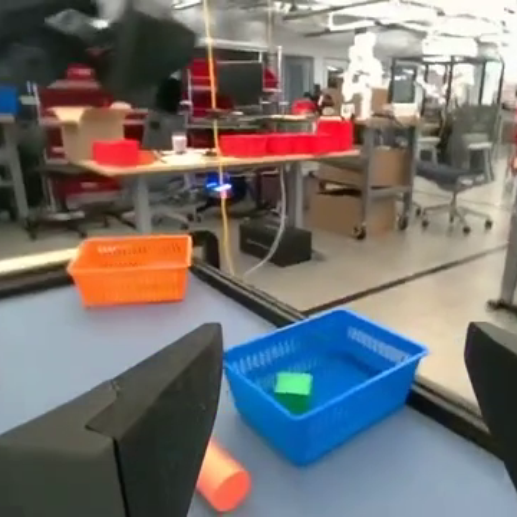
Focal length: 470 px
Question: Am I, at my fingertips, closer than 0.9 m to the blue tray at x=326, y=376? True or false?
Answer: true

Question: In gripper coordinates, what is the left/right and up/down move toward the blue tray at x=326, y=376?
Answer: right 0.015 m / down 0.207 m

